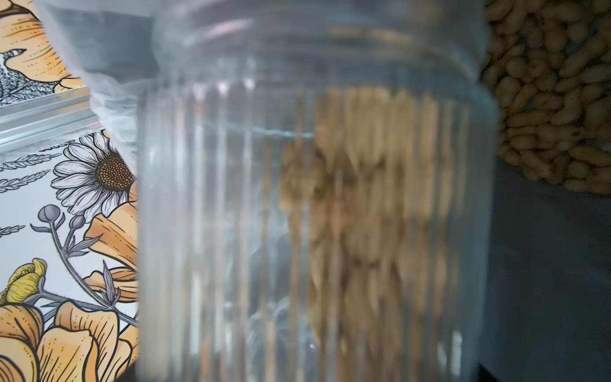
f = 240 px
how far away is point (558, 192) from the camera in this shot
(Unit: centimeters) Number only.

19.0

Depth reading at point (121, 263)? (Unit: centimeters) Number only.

29.4

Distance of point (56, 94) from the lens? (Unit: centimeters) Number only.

30.5

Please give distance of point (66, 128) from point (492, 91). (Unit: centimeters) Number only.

49.1

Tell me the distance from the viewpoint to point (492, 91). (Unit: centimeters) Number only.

20.2

